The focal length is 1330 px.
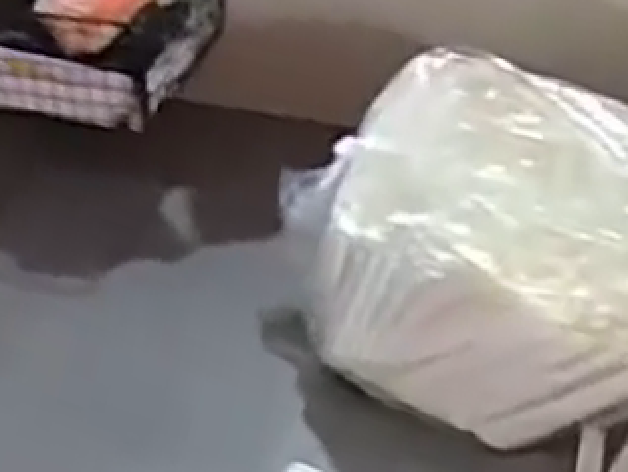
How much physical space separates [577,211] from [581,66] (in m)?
0.264

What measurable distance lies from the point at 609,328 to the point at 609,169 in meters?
0.124

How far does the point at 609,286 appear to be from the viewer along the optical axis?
0.695 m

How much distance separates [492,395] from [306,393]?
11.2cm

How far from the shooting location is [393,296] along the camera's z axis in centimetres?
69.5

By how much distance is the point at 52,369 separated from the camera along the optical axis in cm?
72.0

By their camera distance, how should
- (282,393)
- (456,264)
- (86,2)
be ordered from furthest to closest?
(86,2) → (282,393) → (456,264)

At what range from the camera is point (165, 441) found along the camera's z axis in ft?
2.289

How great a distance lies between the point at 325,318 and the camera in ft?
2.469

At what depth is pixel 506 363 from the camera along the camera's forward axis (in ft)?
2.230

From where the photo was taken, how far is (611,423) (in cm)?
72.0

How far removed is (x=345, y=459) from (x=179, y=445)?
0.292ft

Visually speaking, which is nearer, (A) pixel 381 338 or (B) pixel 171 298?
(A) pixel 381 338

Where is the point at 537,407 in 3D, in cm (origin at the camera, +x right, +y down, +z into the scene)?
(11.4, 8.8, 68.8)

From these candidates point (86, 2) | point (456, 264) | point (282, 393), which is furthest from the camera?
point (86, 2)

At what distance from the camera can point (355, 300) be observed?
2.350ft

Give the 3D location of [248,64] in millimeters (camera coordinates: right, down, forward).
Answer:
(-45, -116, 907)

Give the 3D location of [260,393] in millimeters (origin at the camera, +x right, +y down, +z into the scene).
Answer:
(-30, 88, 743)

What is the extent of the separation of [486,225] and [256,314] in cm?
17.9

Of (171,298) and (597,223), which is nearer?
(597,223)

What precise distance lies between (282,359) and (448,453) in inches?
4.67

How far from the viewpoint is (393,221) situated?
2.305 feet
